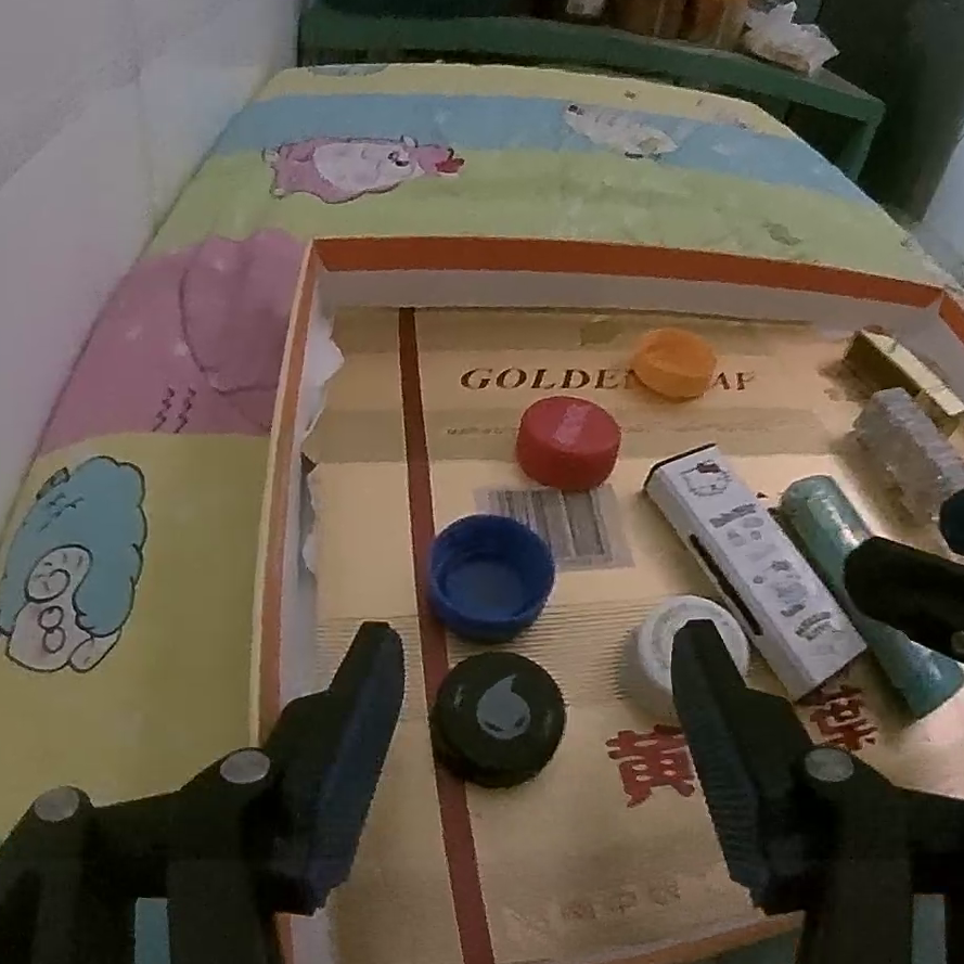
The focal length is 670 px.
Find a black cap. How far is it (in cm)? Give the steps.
Pixel: (498, 711)
Edge pixels: (438, 689), (556, 748)
Size in pixels = √((556 - 438)² + (748 - 689)²) = 132 px
Actual size ≈ 2.9 cm
Distance from the camera = focal length × actual size / size in pixels = 670 × 2.9 / 132 = 14.7 cm
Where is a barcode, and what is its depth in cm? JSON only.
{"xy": [582, 526], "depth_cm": 18.5}
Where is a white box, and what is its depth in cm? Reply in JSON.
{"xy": [775, 594], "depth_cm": 16.7}
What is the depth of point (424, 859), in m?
0.12
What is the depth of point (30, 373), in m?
0.18
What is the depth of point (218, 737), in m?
0.13
